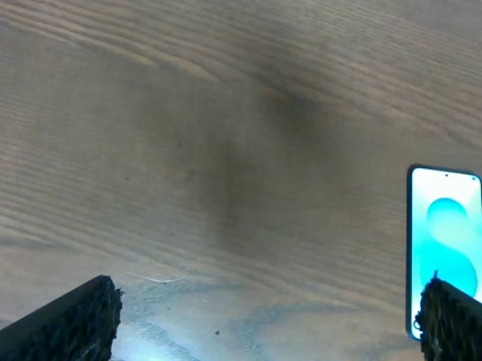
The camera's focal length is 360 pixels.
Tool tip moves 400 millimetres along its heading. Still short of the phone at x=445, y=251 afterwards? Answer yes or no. no
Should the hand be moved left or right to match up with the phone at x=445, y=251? right
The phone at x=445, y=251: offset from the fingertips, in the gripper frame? 163 millimetres to the right, 145 millimetres down, 200 millimetres forward
